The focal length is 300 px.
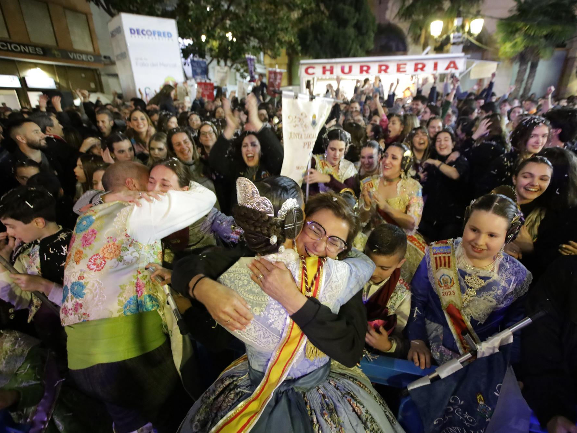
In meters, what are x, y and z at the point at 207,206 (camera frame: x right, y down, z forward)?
(-0.54, -0.07, 2.06)

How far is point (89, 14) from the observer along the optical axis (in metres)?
13.8

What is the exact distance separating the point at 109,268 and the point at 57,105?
749 cm

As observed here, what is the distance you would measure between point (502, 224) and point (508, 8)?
2632 centimetres

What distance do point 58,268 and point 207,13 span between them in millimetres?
13307

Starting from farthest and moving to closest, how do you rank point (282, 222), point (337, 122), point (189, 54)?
1. point (189, 54)
2. point (337, 122)
3. point (282, 222)

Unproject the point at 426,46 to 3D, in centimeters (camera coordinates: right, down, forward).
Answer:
(997, -1222, 2117)

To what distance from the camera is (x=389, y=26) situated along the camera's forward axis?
2241 centimetres

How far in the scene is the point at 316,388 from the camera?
1.43 meters

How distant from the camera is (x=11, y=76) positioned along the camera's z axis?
11853mm

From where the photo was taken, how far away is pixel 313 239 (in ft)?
4.35

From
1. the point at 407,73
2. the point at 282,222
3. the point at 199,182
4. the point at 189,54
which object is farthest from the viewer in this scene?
the point at 189,54

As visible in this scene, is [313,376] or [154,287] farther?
[154,287]

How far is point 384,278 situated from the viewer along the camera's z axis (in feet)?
6.80

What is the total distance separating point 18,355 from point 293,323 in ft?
6.44

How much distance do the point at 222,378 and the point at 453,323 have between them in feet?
4.45

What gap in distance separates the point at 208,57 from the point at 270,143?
17.3m

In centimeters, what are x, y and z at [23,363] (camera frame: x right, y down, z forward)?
(-171, 95, 201)

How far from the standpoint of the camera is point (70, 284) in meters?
1.71

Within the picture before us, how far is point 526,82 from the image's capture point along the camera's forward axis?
18.0 meters

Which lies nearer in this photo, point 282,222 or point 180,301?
point 282,222

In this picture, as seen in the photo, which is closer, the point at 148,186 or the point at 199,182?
the point at 148,186

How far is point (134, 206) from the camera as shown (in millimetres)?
1761
